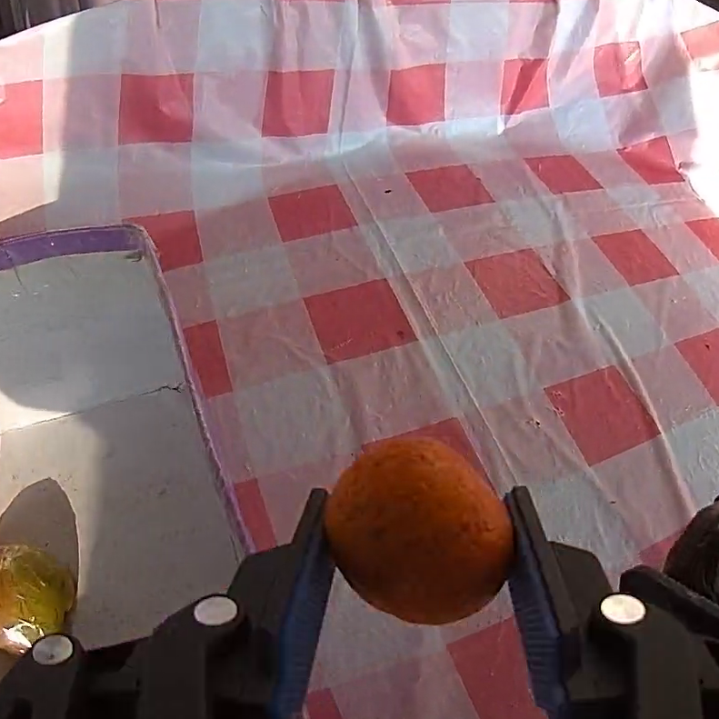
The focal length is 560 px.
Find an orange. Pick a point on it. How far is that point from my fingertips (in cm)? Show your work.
Where the fingertips would meet: at (420, 515), depth ≈ 13.1 cm
Orange: at (416, 531), depth ≈ 9.5 cm
Ahead = object depth - fingertip depth = 9.5 - 13.1 = -3.6 cm
Right of the fingertips ≈ -0.1 cm
Down from the fingertips ≈ -0.6 cm
Total distance = √(ahead² + right² + down²) = √((-3.6)² + (-0.1)² + (-0.6)²) = 3.7 cm
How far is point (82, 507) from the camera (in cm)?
25.0
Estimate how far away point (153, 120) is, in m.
0.339
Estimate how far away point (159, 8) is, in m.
0.285
